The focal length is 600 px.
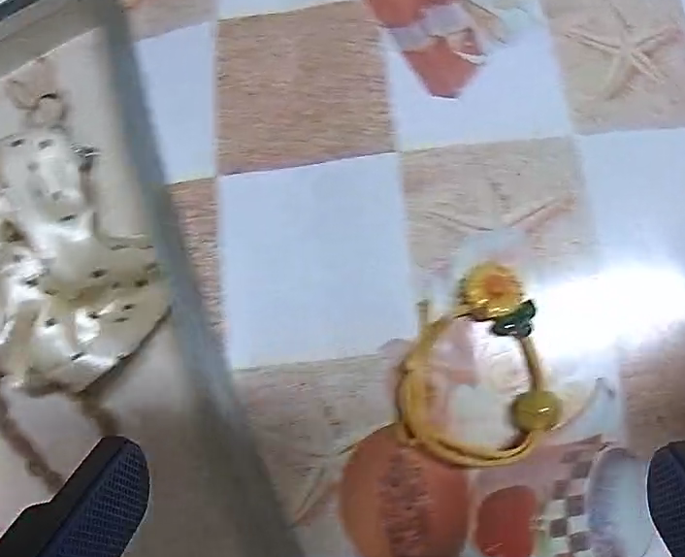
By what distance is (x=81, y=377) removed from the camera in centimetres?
16.5

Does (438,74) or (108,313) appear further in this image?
(438,74)

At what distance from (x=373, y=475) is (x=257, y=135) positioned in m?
0.123

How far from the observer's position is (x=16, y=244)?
0.174 m

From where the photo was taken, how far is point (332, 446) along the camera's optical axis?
0.187m

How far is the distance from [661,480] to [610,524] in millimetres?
92

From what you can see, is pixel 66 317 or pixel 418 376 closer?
pixel 66 317

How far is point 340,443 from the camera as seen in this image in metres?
0.187

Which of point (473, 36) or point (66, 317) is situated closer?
point (66, 317)

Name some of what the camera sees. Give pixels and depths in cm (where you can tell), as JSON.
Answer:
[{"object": "cream scrunchie", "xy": [48, 246], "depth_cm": 14.7}, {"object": "shallow grey tray", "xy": [183, 285], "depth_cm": 18.9}, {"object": "sunflower", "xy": [476, 373], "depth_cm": 18.6}, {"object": "brown braided tie", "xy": [18, 433]}]

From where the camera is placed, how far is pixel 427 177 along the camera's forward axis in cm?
19.9

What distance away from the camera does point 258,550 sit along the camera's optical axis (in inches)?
7.06

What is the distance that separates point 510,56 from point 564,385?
0.120 meters

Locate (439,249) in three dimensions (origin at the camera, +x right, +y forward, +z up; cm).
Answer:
(3.2, 19.5, 0.9)

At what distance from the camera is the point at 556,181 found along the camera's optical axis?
0.195 m

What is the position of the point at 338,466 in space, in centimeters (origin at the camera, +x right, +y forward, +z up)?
(-0.2, 18.6, -6.0)

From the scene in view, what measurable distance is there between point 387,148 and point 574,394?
10.4 centimetres

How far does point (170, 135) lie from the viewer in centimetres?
21.2
